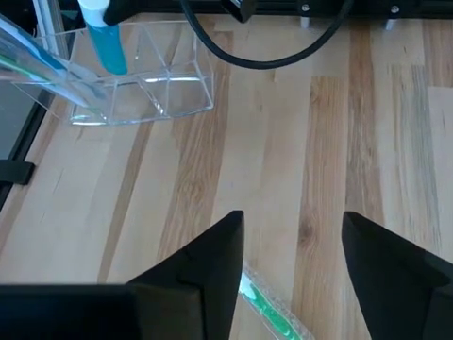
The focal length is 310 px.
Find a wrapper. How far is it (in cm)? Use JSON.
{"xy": [269, 307], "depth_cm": 26.3}
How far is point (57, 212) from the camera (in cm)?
32.2
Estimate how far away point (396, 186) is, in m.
0.303
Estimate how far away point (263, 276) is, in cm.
28.1
